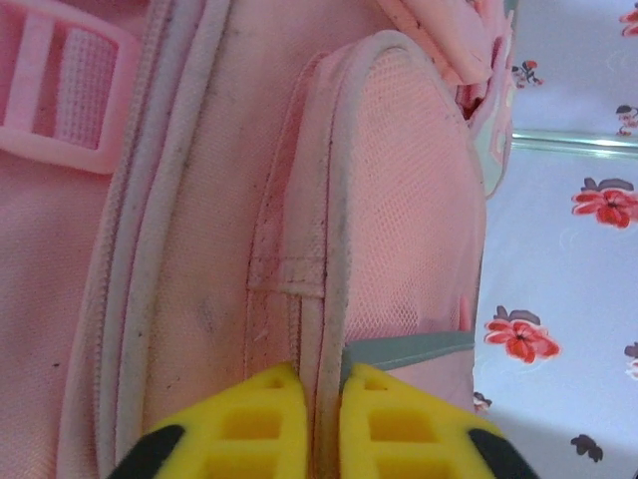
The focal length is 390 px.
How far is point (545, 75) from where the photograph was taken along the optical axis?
58.2 cm

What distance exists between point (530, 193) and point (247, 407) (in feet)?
2.591

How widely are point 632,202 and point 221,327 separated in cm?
78.8

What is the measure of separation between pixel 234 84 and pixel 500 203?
29.92 inches

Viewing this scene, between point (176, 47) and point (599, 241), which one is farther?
point (599, 241)

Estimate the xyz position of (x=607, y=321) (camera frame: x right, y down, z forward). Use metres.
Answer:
(0.468, 0.134, 0.629)

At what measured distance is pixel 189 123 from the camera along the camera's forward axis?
8.8 centimetres

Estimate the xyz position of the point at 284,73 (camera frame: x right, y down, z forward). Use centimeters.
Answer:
(-0.9, -4.4, 10.4)

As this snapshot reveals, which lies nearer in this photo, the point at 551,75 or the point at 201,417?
the point at 201,417

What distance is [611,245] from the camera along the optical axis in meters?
0.652

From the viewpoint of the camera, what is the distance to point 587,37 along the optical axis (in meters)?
0.493

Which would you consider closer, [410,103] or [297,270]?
[297,270]

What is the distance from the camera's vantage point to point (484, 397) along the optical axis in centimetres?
68.3

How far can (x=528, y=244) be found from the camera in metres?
0.713

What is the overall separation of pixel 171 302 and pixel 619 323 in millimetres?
749

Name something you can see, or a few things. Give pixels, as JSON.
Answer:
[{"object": "mesh pocket", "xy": [408, 200]}]

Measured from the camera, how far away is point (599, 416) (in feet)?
1.980

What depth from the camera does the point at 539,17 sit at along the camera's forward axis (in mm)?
487
